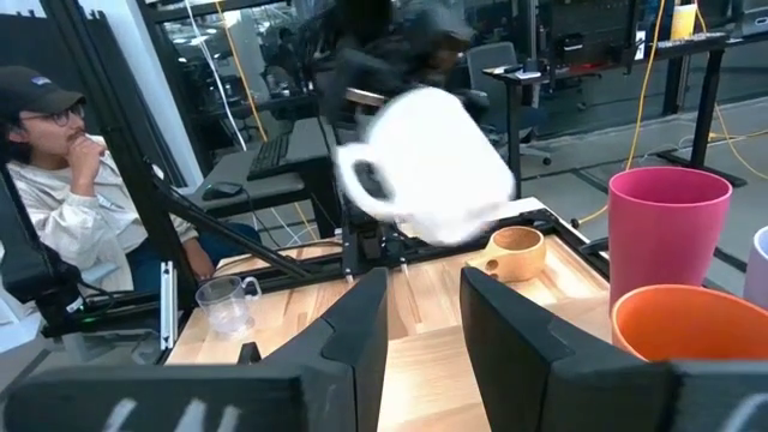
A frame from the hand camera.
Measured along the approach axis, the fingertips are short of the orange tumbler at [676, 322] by 10 centimeters.
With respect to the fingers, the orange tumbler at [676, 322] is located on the right.
